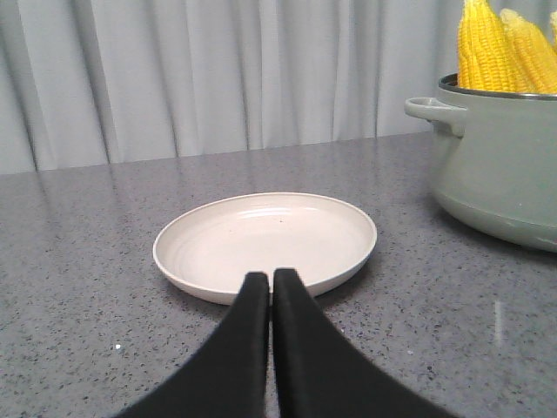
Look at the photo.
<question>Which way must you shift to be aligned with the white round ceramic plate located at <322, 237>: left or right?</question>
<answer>In this image, the white round ceramic plate located at <322, 237> sits on the gripper's right.</answer>
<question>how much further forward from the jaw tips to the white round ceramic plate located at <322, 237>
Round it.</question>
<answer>The approach depth from the fingertips to the white round ceramic plate located at <322, 237> is about 27 cm.</answer>
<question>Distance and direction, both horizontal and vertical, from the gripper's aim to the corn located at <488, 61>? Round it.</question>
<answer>The lateral and vertical move bringing the gripper in line with the corn located at <488, 61> is 21 cm to the right and 4 cm up.</answer>
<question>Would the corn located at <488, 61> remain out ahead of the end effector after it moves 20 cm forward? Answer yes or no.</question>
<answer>yes</answer>
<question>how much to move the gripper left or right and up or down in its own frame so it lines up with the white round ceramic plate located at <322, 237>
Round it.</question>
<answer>The sideways and vertical offset from the gripper's axis to the white round ceramic plate located at <322, 237> is 6 cm to the right and 12 cm down.</answer>
